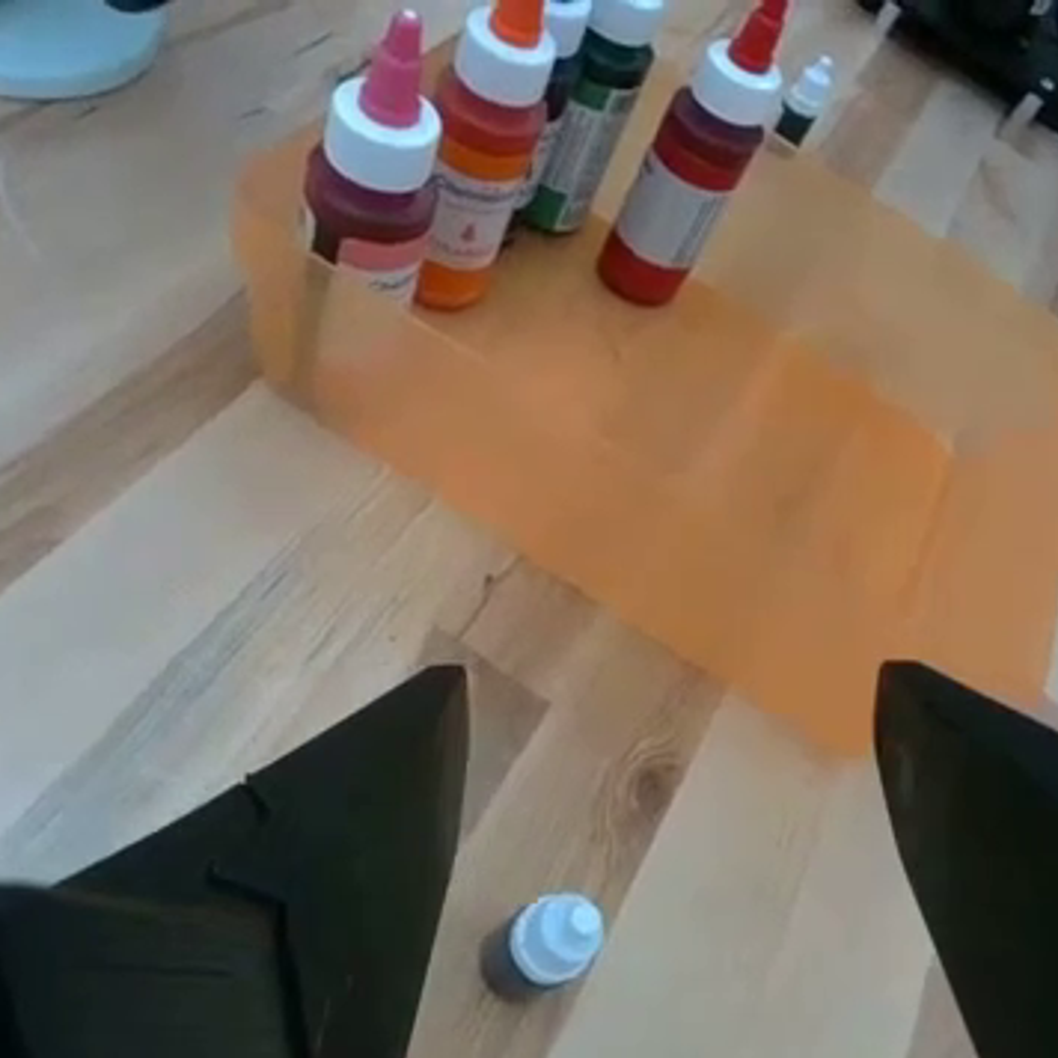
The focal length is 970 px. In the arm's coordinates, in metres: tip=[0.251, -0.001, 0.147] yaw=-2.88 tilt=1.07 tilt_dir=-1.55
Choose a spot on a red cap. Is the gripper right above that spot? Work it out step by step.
Red cap: pixel (759, 60)
Where the gripper would land: (384, 1007)
Error right in the image ~ 0.058 m
Error up in the image ~ 0.256 m
Image right, in the arm's axes = (cos(yaw), sin(yaw)) = (cos(-2.88), sin(-2.88)) = (-0.966, -0.259)
Image up, in the arm's axes = (-sin(yaw), cos(yaw)) = (0.259, -0.966)
Move = error right * image right + error up * image up = 0.058 * (-0.966, -0.259) + 0.256 * (0.259, -0.966) = (0.010, -0.262) m
Goal = tip + move = (0.251, -0.001) + (0.010, -0.262) = (0.261, -0.263) m
Distance to move = sqrt(0.010**2 + (-0.262)**2) = 0.262 m
Lined up (within 0.02 m)? 0.262 >= 0.02, so no
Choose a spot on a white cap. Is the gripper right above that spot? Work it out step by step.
White cap: pixel (557, 934)
Where the gripper would land: (384, 1007)
Error right in the image ~ 0.027 m
Error up in the image ~ 0.008 m
Image right, in the arm's axes = (cos(yaw), sin(yaw)) = (cos(-2.88), sin(-2.88)) = (-0.966, -0.259)
Image up, in the arm's axes = (-sin(yaw), cos(yaw)) = (0.259, -0.966)
Move = error right * image right + error up * image up = 0.027 * (-0.966, -0.259) + 0.008 * (0.259, -0.966) = (-0.024, -0.015) m
Goal = tip + move = (0.251, -0.001) + (-0.024, -0.015) = (0.227, -0.016) m
Distance to move = sqrt((-0.024)**2 + (-0.015)**2) = 0.028 m
Lined up (within 0.02 m)? 0.028 >= 0.02, so no
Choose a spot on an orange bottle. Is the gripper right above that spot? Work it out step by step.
Orange bottle: pixel (488, 99)
Where the gripper would land: (384, 1007)
Error right in the image ~ -0.022 m, after correcting for the viewing angle (in raw pixels, the point is right of the landing spot)
Error up in the image ~ 0.217 m
Image right, in the arm's axes = (cos(yaw), sin(yaw)) = (cos(-2.88), sin(-2.88)) = (-0.966, -0.259)
Image up, in the arm's axes = (-sin(yaw), cos(yaw)) = (0.259, -0.966)
Move = error right * image right + error up * image up = -0.022 * (-0.966, -0.259) + 0.217 * (0.259, -0.966) = (0.077, -0.204) m
Goal = tip + move = (0.251, -0.001) + (0.077, -0.204) = (0.328, -0.205) m
Distance to move = sqrt(0.077**2 + (-0.204)**2) = 0.218 m
Lined up (within 0.02 m)? 0.218 >= 0.02, so no
